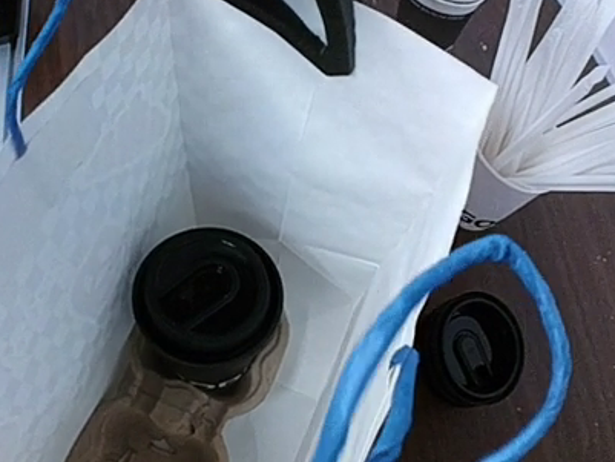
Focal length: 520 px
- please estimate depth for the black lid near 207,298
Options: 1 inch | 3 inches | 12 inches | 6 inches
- 12 inches
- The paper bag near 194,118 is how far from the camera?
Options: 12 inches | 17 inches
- 12 inches
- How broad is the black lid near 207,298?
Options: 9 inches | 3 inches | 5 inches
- 3 inches
